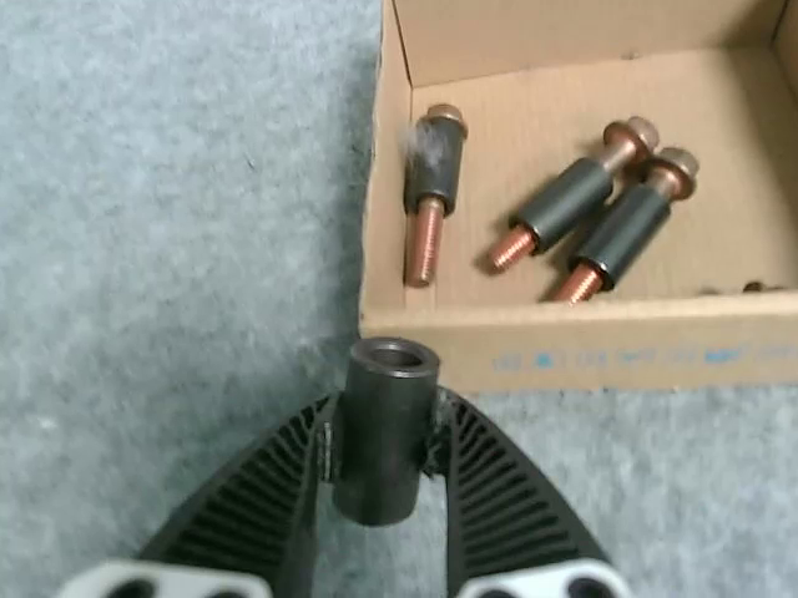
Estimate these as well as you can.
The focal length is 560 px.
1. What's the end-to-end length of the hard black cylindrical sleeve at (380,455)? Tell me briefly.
4.1 cm.
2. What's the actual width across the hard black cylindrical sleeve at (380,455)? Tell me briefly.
Around 2.2 cm, I'd say.
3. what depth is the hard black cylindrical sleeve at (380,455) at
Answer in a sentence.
The hard black cylindrical sleeve at (380,455) sits about 11.7 cm away.
